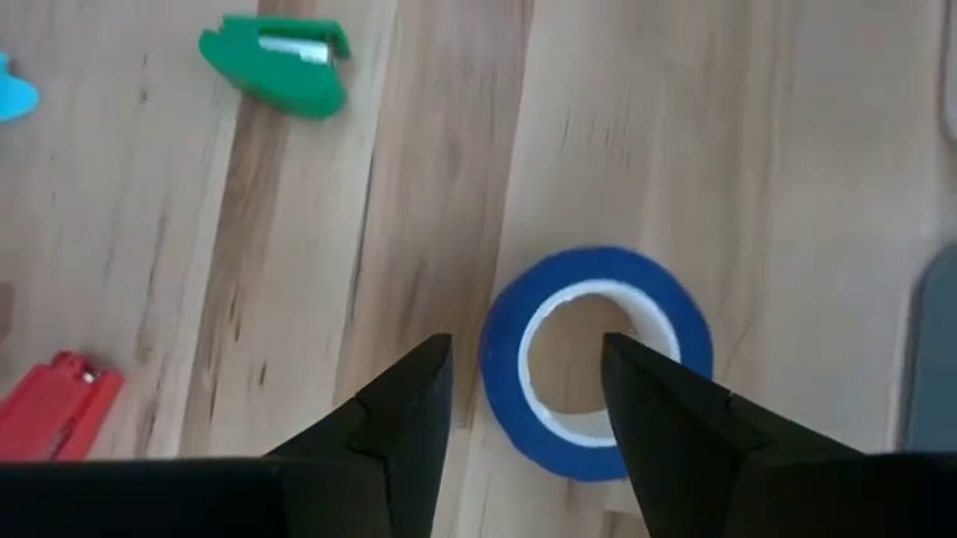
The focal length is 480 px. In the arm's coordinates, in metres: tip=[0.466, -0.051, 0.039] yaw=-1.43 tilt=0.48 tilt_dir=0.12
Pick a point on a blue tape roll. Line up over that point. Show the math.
Blue tape roll: at (565, 441)
Where the gripper would land: (526, 348)
Offset right in the picture ~ 0.010 m
Offset up in the picture ~ -0.025 m
Picture right, in the arm's axes = (cos(yaw), sin(yaw)) = (cos(-1.43), sin(-1.43)) = (0.140, -0.990)
Picture up, in the arm's axes = (-sin(yaw), cos(yaw)) = (0.990, 0.140)
Move = offset right * picture right + offset up * picture up = 0.010 * (0.140, -0.990) + (-0.025) * (0.990, 0.140) = (-0.023, -0.013) m
Target = tip + move = (0.466, -0.051) + (-0.023, -0.013) = (0.443, -0.064) m
Length of the move = sqrt((-0.023)**2 + (-0.013)**2) = 0.026 m
Lined up to begin with (within 0.02 m)? 0.026 >= 0.02, so no
